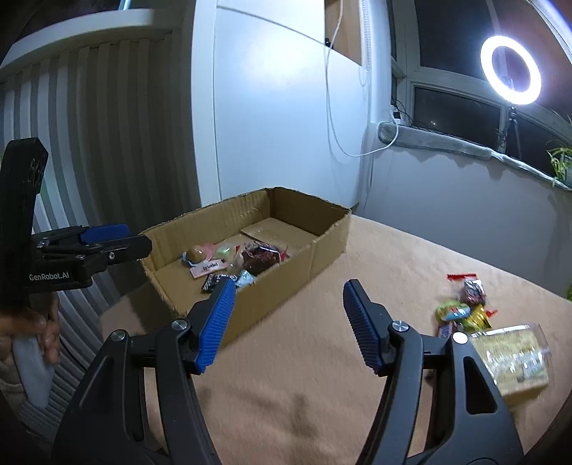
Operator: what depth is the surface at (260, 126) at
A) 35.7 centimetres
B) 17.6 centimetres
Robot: A
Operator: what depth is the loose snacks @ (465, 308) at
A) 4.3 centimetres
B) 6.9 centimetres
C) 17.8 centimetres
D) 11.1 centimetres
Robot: C
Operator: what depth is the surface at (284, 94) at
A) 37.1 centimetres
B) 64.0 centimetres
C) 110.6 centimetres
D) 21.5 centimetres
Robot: A
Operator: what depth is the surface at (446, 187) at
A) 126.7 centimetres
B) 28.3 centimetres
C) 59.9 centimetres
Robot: C
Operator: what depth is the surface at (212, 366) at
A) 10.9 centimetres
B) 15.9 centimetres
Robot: B
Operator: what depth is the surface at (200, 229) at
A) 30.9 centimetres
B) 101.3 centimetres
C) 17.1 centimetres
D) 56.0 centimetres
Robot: A
